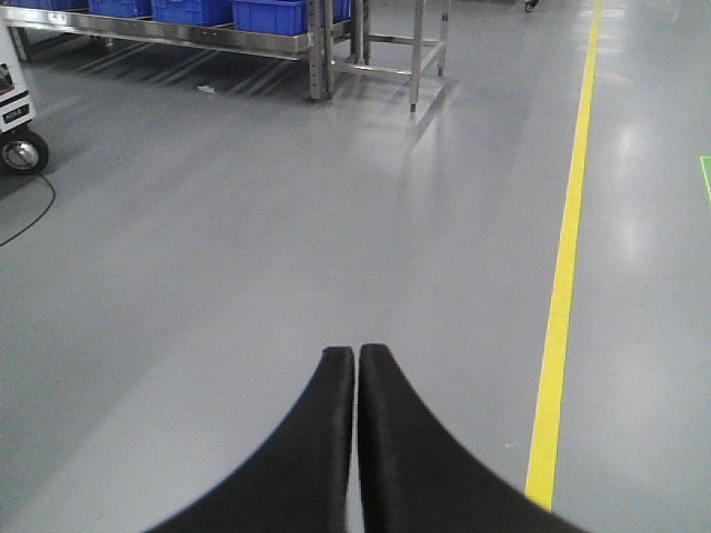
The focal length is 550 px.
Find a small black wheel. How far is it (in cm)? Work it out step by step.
Location: (23, 149)
Edges: (24, 129), (24, 174)
Size in pixels = 174 − 129 = 45 px
Actual size ≈ 18.3 cm
Distance from the camera = focal length × actual size ÷ size in pixels = 550 × 18.3 ÷ 45 = 223.7 cm
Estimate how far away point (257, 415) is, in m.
1.305
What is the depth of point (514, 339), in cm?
151.5
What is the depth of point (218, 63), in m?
3.424
